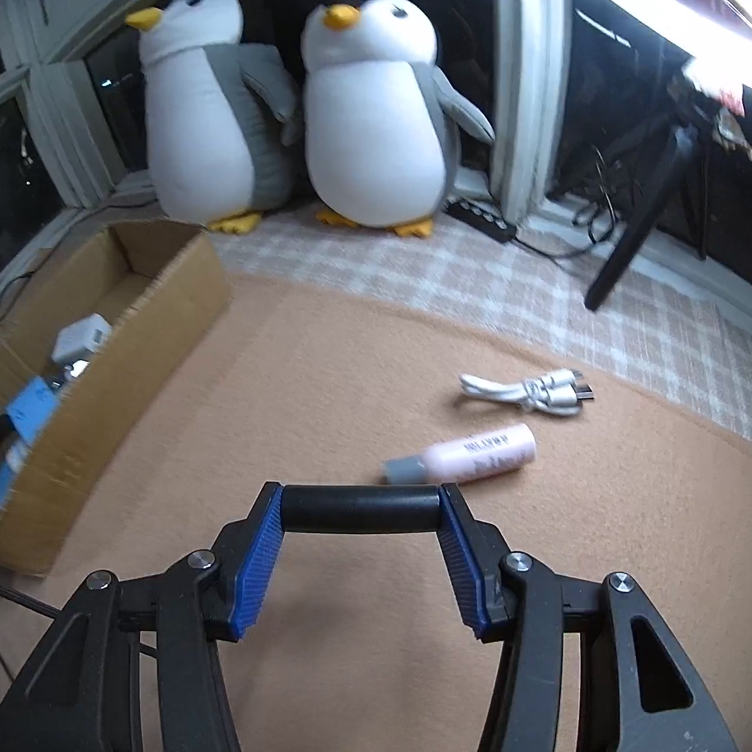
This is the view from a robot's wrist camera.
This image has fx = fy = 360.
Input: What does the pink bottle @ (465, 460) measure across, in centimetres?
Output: 2.1 centimetres
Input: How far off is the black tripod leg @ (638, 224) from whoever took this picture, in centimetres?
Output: 16.8 centimetres
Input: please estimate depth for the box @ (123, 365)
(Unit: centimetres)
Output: 17.6 centimetres
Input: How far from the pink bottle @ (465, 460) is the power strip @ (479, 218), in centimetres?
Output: 22.7 centimetres
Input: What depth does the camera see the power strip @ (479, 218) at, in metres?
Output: 0.276 metres
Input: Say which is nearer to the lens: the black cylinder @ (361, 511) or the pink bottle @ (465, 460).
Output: The black cylinder
